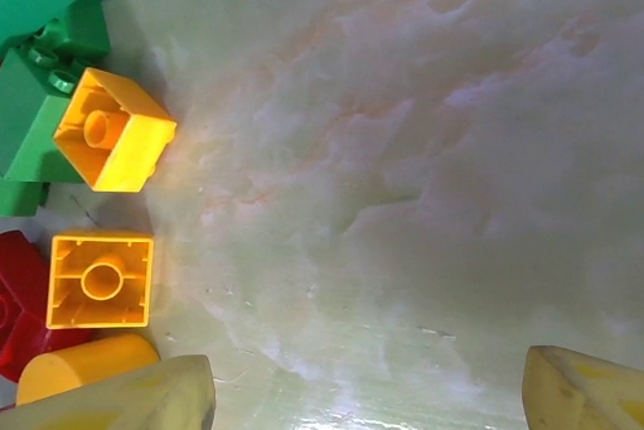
Measured from the orange lego located at (112, 134), is the small red lego located at (4, 308) up or down in the camera frame?
down
Is the orange lego located at (112, 134) narrow enough to grasp if the fingers open to 6.3 cm?
yep
Judging by the photo, is the orange lego located at (112, 134) more to the left or more to the right than the small red lego located at (4, 308)?
right
On screen, must the small red lego located at (4, 308) move down or up to reach the green brick located at (25, 102)?
up
